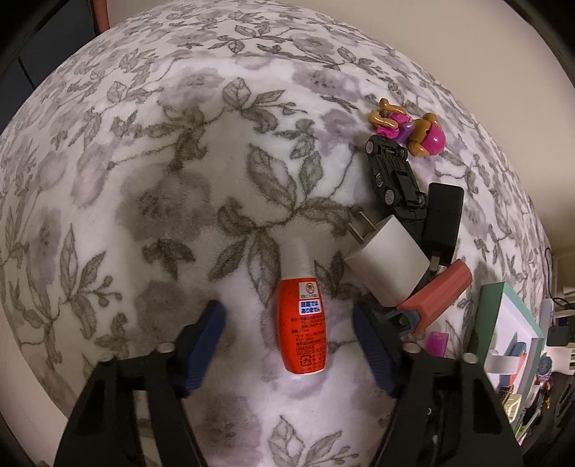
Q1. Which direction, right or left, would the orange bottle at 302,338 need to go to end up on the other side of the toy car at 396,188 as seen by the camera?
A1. right

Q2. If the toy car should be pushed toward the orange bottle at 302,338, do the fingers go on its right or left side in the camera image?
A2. right

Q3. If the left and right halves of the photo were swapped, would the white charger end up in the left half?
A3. yes

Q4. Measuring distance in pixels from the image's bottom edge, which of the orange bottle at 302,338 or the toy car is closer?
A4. the orange bottle

